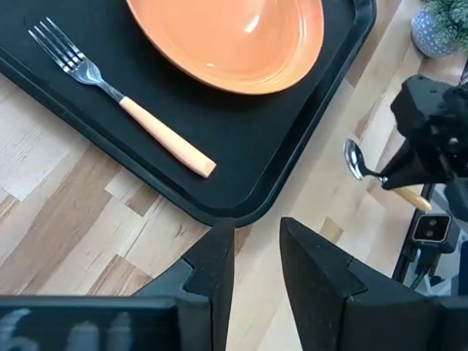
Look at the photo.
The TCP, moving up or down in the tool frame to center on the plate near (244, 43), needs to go 7.9 cm up.
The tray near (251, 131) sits 26.7 cm from the gripper's fingertips.
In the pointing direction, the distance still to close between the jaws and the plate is 31.5 cm.
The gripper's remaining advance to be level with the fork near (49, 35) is 22.2 cm.
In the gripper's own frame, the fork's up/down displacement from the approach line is 8.1 cm up.
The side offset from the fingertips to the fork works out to 18.1 cm to the left.
